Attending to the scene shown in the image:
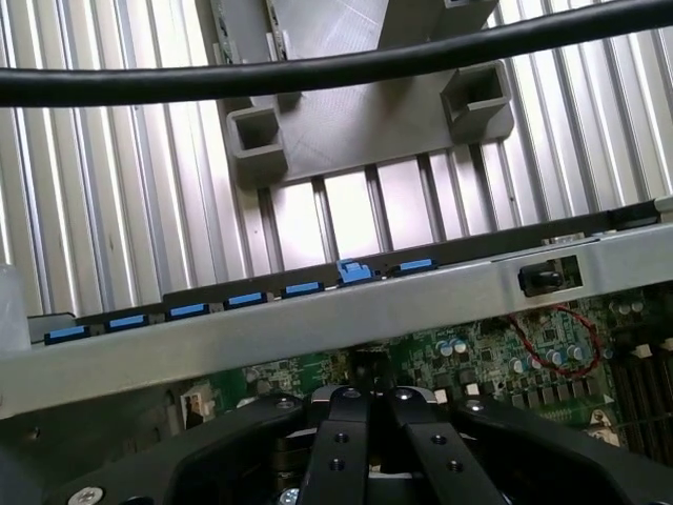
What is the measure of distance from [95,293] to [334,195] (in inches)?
7.04

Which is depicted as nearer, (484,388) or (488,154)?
(484,388)

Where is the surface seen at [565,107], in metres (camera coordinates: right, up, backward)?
(0.175, 0.114, -0.312)

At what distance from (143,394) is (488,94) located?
28.0cm

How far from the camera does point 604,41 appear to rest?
31.9 cm

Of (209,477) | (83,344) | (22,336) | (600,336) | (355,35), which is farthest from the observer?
(355,35)

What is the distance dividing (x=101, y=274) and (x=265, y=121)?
0.154m

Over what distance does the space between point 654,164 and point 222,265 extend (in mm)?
331

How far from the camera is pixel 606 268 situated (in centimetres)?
12.6

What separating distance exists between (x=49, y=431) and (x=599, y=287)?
0.188 meters

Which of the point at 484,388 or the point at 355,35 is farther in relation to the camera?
the point at 355,35

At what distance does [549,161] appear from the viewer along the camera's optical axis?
30.7 cm

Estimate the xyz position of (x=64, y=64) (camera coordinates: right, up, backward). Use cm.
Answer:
(-19.5, 13.9, -29.5)

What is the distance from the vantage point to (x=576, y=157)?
30.9 cm

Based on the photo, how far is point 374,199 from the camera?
29.9 centimetres

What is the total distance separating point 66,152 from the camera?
11.45 inches

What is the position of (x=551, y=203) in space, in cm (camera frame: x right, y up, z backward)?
(16.0, 4.0, -30.4)

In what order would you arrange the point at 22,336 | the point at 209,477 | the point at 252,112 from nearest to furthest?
the point at 209,477 → the point at 22,336 → the point at 252,112

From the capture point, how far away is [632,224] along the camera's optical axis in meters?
0.265

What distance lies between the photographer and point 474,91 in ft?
0.926

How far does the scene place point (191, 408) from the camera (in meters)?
0.236

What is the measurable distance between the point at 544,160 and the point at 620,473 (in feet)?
0.916

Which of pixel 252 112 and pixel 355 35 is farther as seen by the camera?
pixel 355 35
